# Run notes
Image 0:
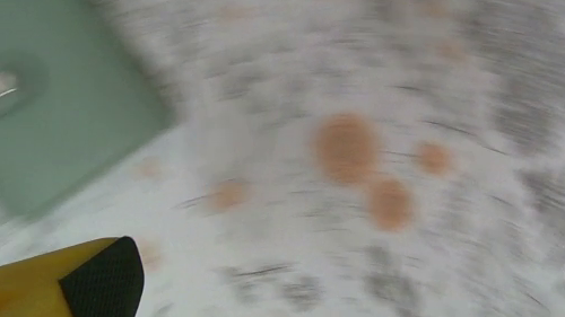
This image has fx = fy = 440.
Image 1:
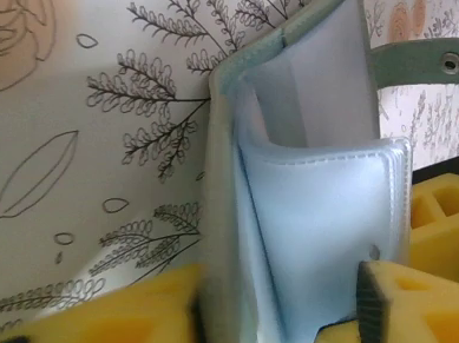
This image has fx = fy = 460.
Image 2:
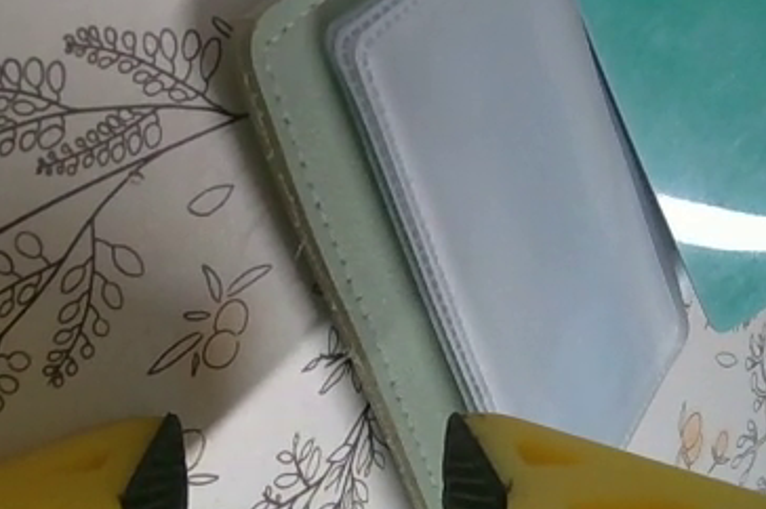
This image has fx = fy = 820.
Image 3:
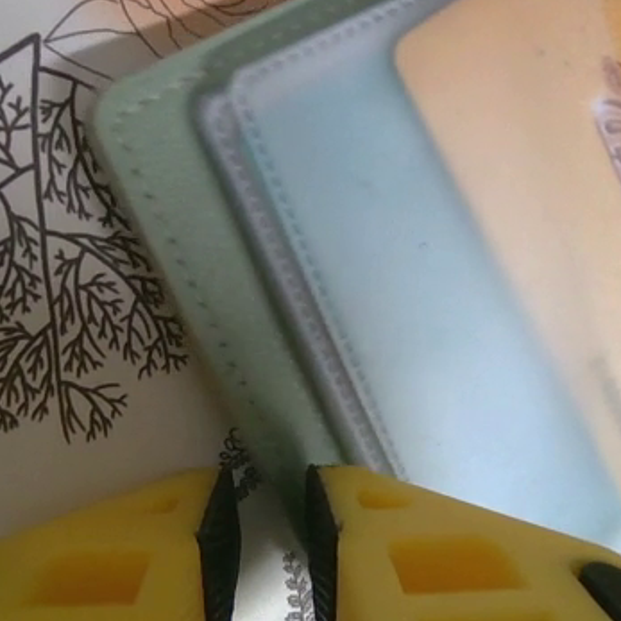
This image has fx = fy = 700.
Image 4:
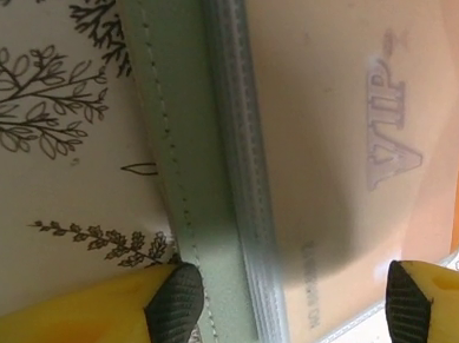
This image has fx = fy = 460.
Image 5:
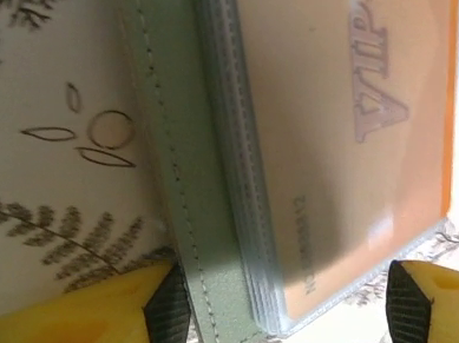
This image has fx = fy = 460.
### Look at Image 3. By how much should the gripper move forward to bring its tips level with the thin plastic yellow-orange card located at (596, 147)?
2.6 cm or so.

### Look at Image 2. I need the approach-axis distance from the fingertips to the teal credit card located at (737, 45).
Roughly 6.5 cm ahead of the tips.

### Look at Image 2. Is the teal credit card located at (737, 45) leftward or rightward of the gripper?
For the teal credit card located at (737, 45), it's right.

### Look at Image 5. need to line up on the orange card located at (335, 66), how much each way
Shift it 0.8 cm right and 4.4 cm up.

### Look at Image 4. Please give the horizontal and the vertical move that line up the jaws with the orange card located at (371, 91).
Translate 1.5 cm right and 3.9 cm up.

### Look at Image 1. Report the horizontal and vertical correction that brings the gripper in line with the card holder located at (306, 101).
Approximately 0.6 cm right and 1.5 cm up.

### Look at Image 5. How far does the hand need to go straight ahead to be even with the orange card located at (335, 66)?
Roughly 0.8 cm.

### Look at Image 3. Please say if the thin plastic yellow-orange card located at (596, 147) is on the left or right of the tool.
Right, I think.

